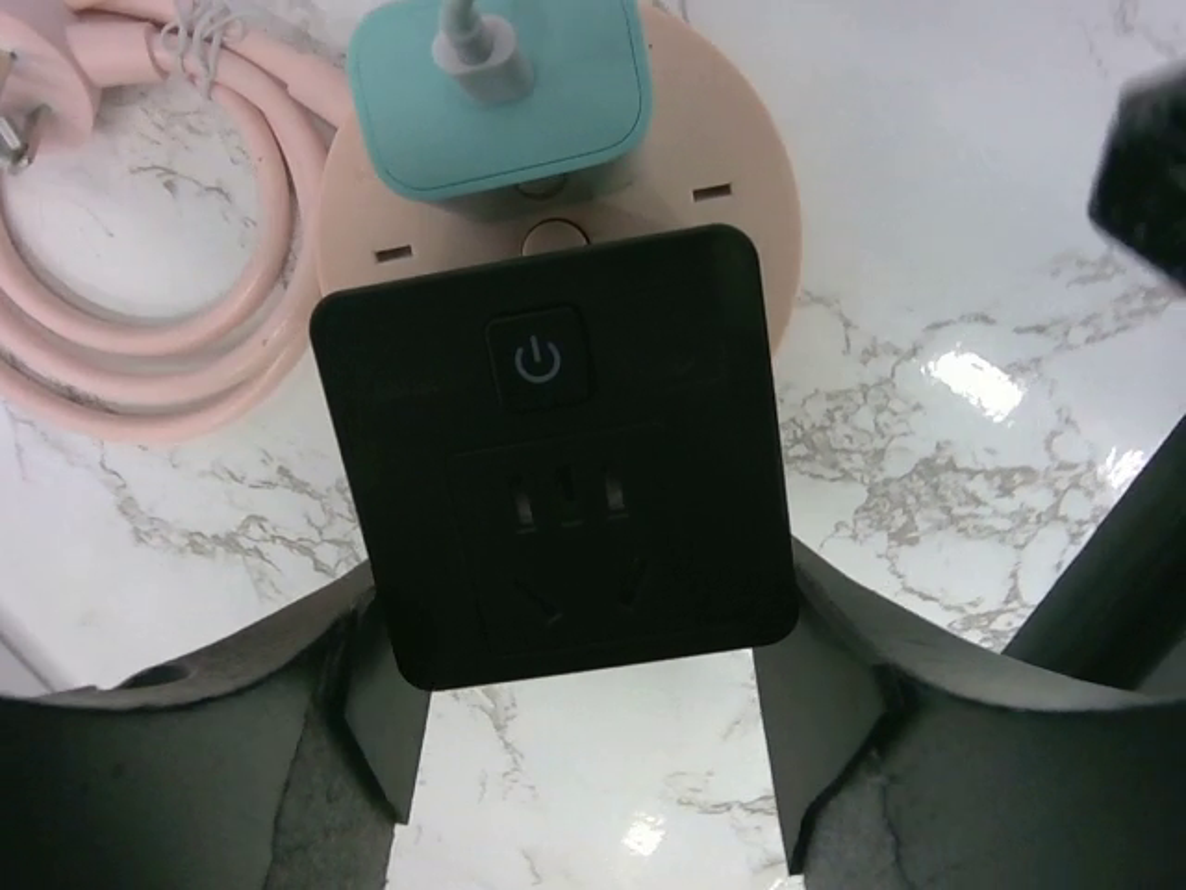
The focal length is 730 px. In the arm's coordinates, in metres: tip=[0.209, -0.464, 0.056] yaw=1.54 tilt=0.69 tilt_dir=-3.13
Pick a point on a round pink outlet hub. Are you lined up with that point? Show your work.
Round pink outlet hub: at (744, 167)
Where the gripper would land, going straight down: (595, 539)
Offset right in the picture ≈ 0.029 m
Offset up in the picture ≈ 0.072 m
Picture right, in the arm's axes = (cos(yaw), sin(yaw)) = (cos(1.54), sin(1.54)) = (0.031, 1.000)
Picture up, in the arm's axes = (-sin(yaw), cos(yaw)) = (-1.000, 0.031)
Move = offset right × picture right + offset up × picture up = 0.029 × (0.031, 1.000) + 0.072 × (-1.000, 0.031) = (-0.071, 0.031) m
New position = tip + move = (0.209, -0.464) + (-0.071, 0.031) = (0.138, -0.433) m
Length of the move = √((-0.071)² + 0.031²) = 0.077 m
Lined up (within 0.02 m)? 0.077 ≥ 0.02, so no
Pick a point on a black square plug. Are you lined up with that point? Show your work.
Black square plug: at (556, 481)
Where the gripper would land, going straight down: (595, 539)
Offset right in the picture ≈ -0.002 m
Offset up in the picture ≈ 0.024 m
Picture right, in the arm's axes = (cos(yaw), sin(yaw)) = (cos(1.54), sin(1.54)) = (0.031, 1.000)
Picture up, in the arm's axes = (-sin(yaw), cos(yaw)) = (-1.000, 0.031)
Move = offset right × picture right + offset up × picture up = -0.002 × (0.031, 1.000) + 0.024 × (-1.000, 0.031) = (-0.024, -0.001) m
New position = tip + move = (0.209, -0.464) + (-0.024, -0.001) = (0.185, -0.465) m
Length of the move = √((-0.024)² + (-0.001)²) = 0.024 m
Lined up (within 0.02 m)? 0.024 ≥ 0.02, so no
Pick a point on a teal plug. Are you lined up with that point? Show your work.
Teal plug: at (527, 141)
Where the gripper would land, going straight down: (595, 539)
Offset right in the picture ≈ -0.007 m
Offset up in the picture ≈ 0.070 m
Picture right, in the arm's axes = (cos(yaw), sin(yaw)) = (cos(1.54), sin(1.54)) = (0.031, 1.000)
Picture up, in the arm's axes = (-sin(yaw), cos(yaw)) = (-1.000, 0.031)
Move = offset right × picture right + offset up × picture up = -0.007 × (0.031, 1.000) + 0.070 × (-1.000, 0.031) = (-0.070, -0.005) m
New position = tip + move = (0.209, -0.464) + (-0.070, -0.005) = (0.139, -0.469) m
Length of the move = √((-0.070)² + (-0.005)²) = 0.070 m
Lined up (within 0.02 m)? 0.070 ≥ 0.02, so no
